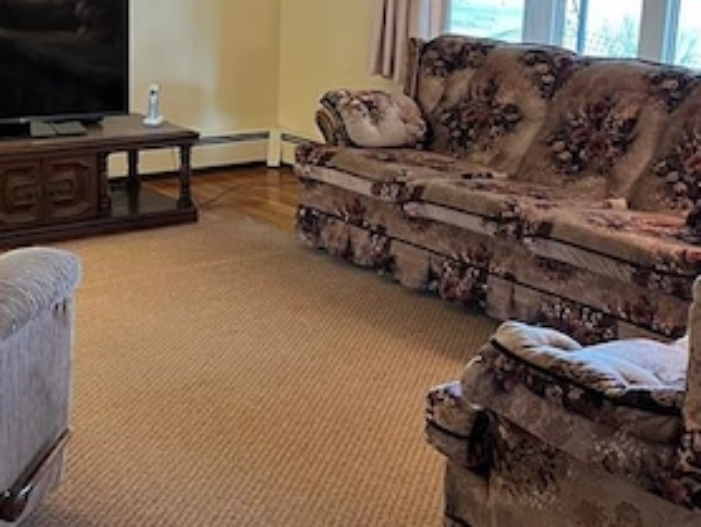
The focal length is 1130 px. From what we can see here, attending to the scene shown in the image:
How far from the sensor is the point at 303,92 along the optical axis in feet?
20.9

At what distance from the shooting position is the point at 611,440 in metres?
1.94

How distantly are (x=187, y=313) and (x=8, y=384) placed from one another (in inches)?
71.0

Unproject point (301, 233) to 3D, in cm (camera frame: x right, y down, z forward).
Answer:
(-22, -13, 497)

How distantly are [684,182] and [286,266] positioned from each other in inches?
64.8

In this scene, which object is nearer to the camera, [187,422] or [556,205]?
[187,422]

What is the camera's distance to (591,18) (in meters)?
5.18

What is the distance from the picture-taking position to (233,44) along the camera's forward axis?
20.4ft

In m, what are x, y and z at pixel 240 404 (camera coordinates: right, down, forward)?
(-0.33, 0.42, 3.35)

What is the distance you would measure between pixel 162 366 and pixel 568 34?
2708mm

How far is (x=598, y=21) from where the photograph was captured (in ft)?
16.9

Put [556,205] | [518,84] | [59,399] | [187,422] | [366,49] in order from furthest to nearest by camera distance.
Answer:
[366,49], [518,84], [556,205], [187,422], [59,399]

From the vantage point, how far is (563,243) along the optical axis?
3.77m

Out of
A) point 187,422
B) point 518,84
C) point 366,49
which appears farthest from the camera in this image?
point 366,49

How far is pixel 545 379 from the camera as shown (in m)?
2.05

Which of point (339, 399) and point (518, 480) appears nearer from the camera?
point (518, 480)

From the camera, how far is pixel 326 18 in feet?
20.2

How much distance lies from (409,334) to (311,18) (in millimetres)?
2774

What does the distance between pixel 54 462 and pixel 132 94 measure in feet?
11.6

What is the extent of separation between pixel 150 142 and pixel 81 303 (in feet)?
3.75

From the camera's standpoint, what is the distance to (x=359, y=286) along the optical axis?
14.8ft

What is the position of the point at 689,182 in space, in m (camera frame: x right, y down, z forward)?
(1.21, -0.29, 4.02)

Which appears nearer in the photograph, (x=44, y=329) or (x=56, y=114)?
(x=44, y=329)
